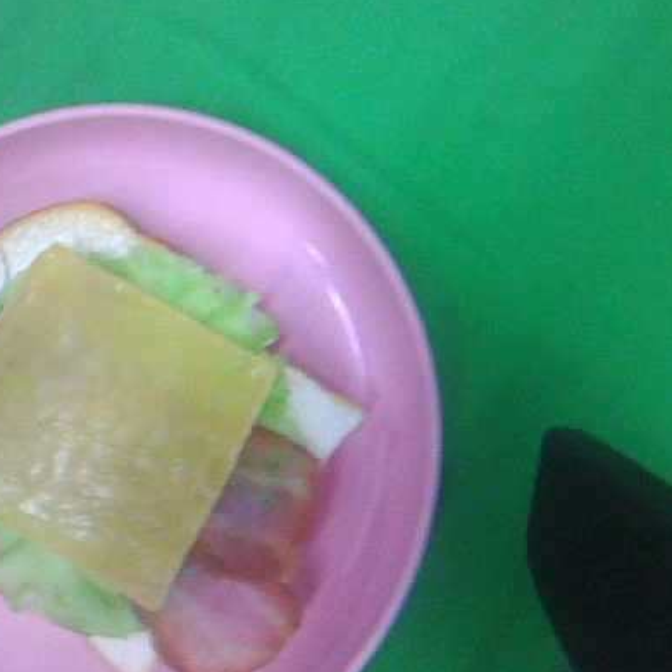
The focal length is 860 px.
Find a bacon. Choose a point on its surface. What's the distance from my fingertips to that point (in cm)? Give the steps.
Where the fingertips would meet: pixel (226, 486), depth ≈ 12.0 cm
Bacon: pixel (221, 628), depth ≈ 26.0 cm
Forward = object depth − fingertip depth = 26.0 − 12.0 = 14.0 cm
Right of the fingertips ≈ -0.1 cm
Down from the fingertips ≈ 7.8 cm
Distance = √(forward² + right² + down²) = √(14.0² + (-0.1)² + 7.8²) = 16.0 cm
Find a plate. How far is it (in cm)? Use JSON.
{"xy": [199, 181], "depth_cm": 30.4}
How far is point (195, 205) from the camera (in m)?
0.305
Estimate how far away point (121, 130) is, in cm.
29.1
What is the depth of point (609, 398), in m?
0.320
